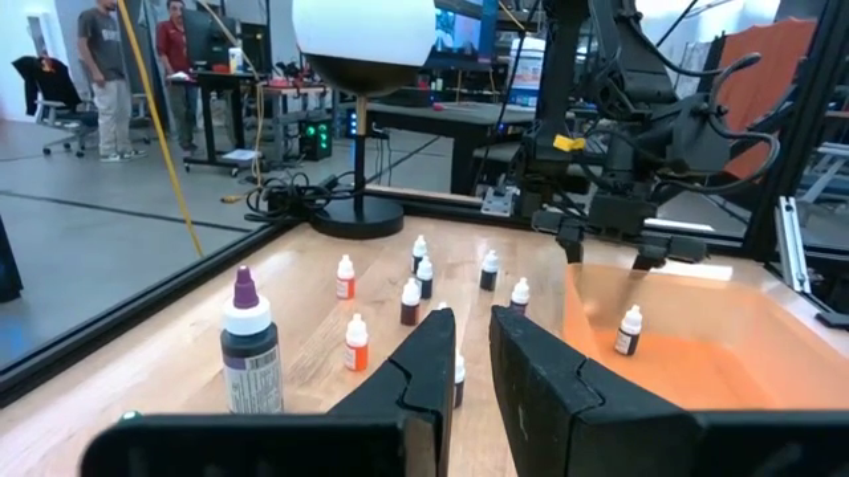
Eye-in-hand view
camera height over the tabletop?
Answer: The camera is at 241 millimeters.
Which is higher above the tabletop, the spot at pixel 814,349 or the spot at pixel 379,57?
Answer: It's the spot at pixel 379,57.
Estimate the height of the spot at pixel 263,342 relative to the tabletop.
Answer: Its height is 77 millimeters.
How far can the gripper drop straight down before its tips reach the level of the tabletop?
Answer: The tips are 183 millimeters up.
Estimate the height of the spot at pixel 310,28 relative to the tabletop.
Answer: It's 282 millimeters up.
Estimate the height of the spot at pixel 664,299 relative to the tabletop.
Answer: Its height is 43 millimeters.
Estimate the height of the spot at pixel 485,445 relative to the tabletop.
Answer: Its height is 0 millimeters.
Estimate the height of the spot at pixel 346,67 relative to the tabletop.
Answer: It's 237 millimeters up.
